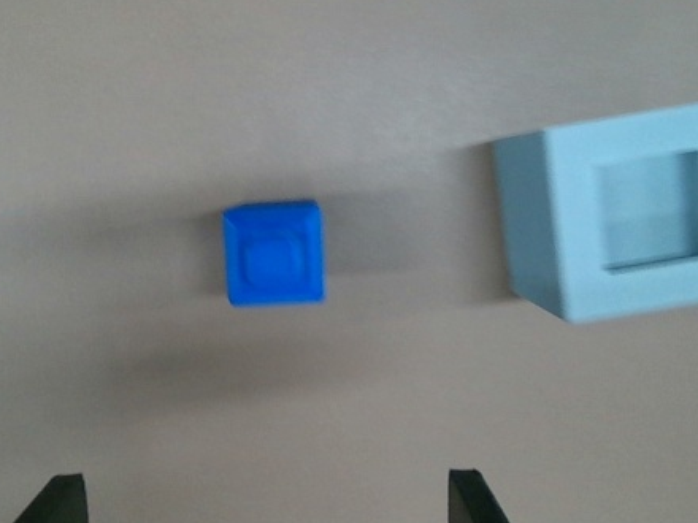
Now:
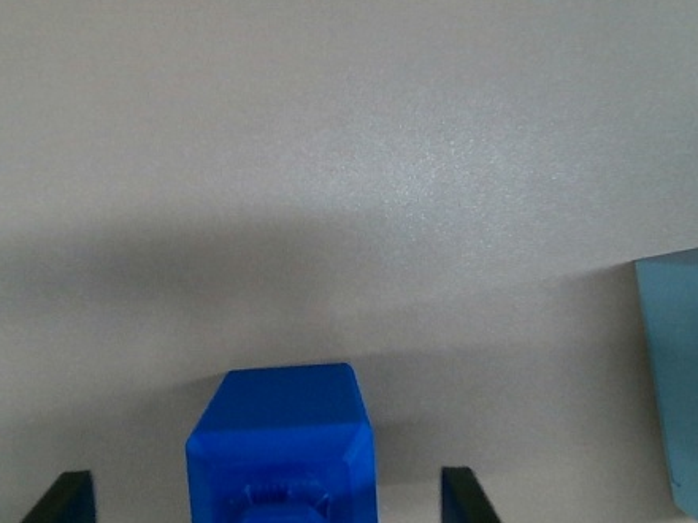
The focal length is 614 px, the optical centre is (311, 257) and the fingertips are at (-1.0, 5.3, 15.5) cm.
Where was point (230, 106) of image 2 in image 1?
[243, 35]
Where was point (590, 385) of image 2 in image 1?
[462, 217]
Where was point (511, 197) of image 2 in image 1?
[416, 98]
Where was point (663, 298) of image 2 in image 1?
[503, 159]
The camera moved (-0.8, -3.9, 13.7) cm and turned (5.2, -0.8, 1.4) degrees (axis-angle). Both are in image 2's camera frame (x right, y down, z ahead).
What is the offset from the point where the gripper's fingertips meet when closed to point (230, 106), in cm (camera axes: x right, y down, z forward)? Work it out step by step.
In image 1: (243, 35)
Lens distortion: small, but the point shifts too little to triangulate reliably
Estimated depth ≈ 21.3 cm
Right of the camera = (x − centre x) × depth / focal length = (230 − 311) × 21.3 / 614 = -2.8 cm
Down from the camera = (y − centre y) × depth / focal length = (106 − 257) × 21.3 / 614 = -5.2 cm
From the fingertips = (right, down, depth) − fingertips = (-2.8, -5.2, 21.3) − (-1.0, 5.3, 15.5) = (-1.8, -10.5, 5.8) cm
If I closed now, would that point be between the fingertips? no
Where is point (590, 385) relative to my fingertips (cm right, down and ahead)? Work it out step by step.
In image 1: (462, 217)
Lens distortion: small
With the camera's turn undone = (462, 217) rotated by (-5.2, 0.8, -1.4) degrees = (470, 269)
Disparity in x = 470 − 590 = -120 px
Pixels from centre = 470 − 311 = 159 px
Depth = (focal length × move right − pixels from centre × move ahead) / disparity = (614 × (-0.8) − 159 × 13.7) / (-120) = (-491.2 − 2178.3) / (-120) = -2669.5 / (-120) = 22.2 cm
Right of the camera = (x − centre x) × depth / focal length = (590 − 311) × 22.2 / 614 = 10.1 cm
Down from the camera = (y − centre y) × depth / focal length = (385 − 257) × 22.2 / 614 = 4.6 cm
From the fingertips = (right, down, depth) − fingertips = (10.1, 4.6, 22.2) − (-1.0, 5.3, 15.5) = (11.1, -0.7, 6.7) cm
If I closed now, would that point be between the fingertips? no
